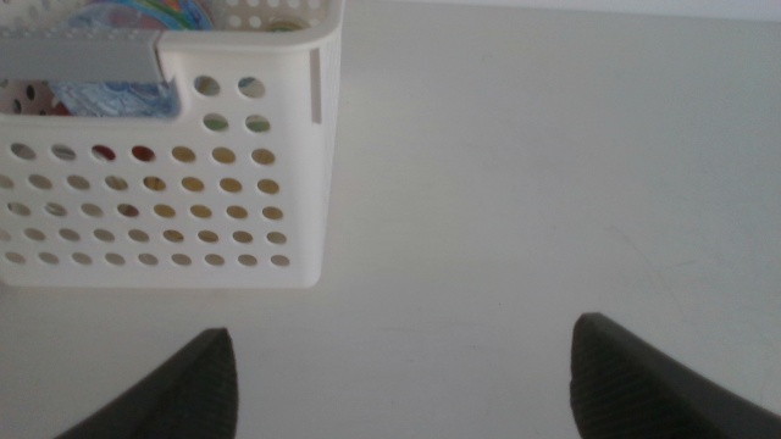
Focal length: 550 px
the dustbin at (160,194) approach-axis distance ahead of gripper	11.4 cm
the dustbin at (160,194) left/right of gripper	left
